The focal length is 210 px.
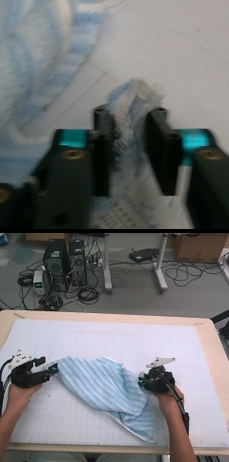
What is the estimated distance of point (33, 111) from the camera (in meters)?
0.107

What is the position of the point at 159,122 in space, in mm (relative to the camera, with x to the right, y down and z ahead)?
(18, 3, 82)

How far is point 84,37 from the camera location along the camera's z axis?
0.144 metres

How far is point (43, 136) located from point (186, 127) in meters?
0.077

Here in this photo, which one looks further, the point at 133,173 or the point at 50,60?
the point at 50,60

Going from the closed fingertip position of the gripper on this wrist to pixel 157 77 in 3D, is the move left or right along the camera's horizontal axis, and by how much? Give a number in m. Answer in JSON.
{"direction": "right", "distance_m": 0.023}

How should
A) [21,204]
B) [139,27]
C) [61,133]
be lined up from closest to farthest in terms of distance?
1. [21,204]
2. [61,133]
3. [139,27]

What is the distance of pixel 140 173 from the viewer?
9.0cm

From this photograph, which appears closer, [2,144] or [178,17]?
[2,144]

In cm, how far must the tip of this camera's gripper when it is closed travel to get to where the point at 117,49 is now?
5.8

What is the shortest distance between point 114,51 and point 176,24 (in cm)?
5.2

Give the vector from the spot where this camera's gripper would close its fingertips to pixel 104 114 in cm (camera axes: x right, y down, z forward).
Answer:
(-0.9, -0.7, -2.2)

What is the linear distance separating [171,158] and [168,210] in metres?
0.040

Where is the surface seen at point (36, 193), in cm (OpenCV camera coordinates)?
(-2.3, 2.3, 6.0)

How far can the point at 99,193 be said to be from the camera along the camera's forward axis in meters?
0.078

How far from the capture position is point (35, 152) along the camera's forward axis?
93 mm

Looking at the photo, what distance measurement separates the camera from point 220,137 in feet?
0.382

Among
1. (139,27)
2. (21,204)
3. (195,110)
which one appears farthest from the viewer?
(139,27)

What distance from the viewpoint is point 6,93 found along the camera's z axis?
11.4 cm

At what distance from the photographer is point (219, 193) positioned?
53 mm

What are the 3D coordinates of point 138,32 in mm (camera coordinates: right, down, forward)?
(17, -58, 148)

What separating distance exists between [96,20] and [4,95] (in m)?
0.085

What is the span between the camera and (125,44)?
0.143m

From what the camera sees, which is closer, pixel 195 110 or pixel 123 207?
pixel 123 207

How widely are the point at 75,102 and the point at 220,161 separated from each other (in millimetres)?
83

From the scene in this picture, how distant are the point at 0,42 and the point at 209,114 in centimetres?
13.1

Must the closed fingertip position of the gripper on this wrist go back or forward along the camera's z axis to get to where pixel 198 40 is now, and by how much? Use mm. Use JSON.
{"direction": "forward", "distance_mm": 33}
